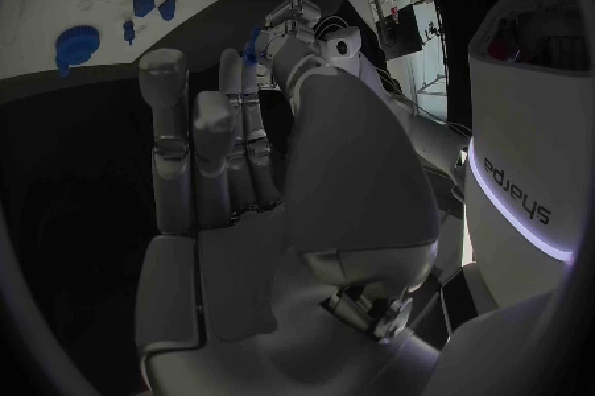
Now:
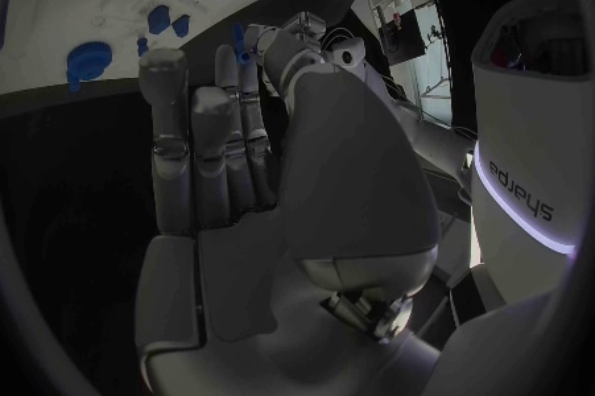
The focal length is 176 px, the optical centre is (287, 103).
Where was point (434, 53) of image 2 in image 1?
[431, 50]
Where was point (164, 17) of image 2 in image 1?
[149, 0]
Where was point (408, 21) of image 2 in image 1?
[406, 16]
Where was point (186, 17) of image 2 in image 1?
[172, 0]
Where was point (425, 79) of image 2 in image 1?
[421, 75]
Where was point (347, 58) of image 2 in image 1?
[342, 49]
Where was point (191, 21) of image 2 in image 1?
[178, 5]
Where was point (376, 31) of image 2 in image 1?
[373, 24]
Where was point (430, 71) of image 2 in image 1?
[427, 68]
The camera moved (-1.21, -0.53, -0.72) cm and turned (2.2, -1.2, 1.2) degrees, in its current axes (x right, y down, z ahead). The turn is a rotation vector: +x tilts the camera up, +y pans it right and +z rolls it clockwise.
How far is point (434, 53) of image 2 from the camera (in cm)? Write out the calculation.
In image 1: (431, 50)
Lens distortion: too large to triangulate
Depth: about 211.3 cm
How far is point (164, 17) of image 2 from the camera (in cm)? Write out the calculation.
In image 1: (149, 0)
Lens distortion: too large to triangulate
Depth: about 14.4 cm
